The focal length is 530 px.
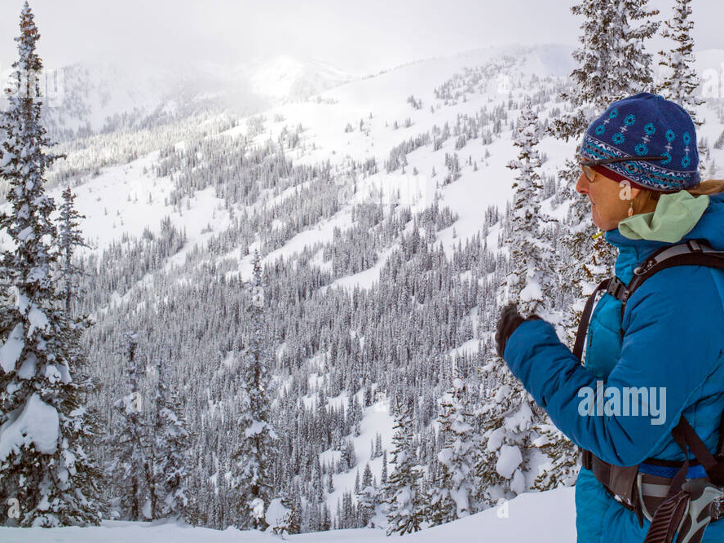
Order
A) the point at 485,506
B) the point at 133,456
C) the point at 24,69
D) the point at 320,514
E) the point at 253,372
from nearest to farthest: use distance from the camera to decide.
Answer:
the point at 24,69
the point at 485,506
the point at 253,372
the point at 133,456
the point at 320,514

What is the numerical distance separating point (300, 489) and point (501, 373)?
214 ft

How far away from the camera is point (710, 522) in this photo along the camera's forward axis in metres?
2.16

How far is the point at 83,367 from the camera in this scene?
2155cm

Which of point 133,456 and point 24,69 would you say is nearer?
point 24,69

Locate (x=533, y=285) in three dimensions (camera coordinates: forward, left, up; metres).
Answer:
(15.04, -4.98, -0.38)

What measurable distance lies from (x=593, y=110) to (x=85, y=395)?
17795 millimetres

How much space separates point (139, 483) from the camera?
33.8 metres

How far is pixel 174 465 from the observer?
34.9m

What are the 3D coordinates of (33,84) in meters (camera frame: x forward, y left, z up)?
(13.78, 8.61, 4.95)

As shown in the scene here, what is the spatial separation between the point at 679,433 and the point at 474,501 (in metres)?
21.9

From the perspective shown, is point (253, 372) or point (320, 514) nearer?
point (253, 372)

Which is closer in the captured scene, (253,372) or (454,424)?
(454,424)

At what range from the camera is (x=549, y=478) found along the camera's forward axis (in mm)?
13453

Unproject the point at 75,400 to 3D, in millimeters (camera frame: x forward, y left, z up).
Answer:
(15287, 7930, -3535)

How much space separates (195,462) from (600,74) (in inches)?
3167

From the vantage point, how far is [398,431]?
105 ft

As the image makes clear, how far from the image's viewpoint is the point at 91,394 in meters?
20.1

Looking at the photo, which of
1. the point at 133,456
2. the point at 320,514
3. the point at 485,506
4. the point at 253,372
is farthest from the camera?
the point at 320,514

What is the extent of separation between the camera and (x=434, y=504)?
22969 mm

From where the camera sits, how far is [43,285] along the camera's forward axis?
1396cm

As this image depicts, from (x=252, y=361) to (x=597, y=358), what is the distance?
25839 mm

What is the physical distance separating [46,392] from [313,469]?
71617 mm
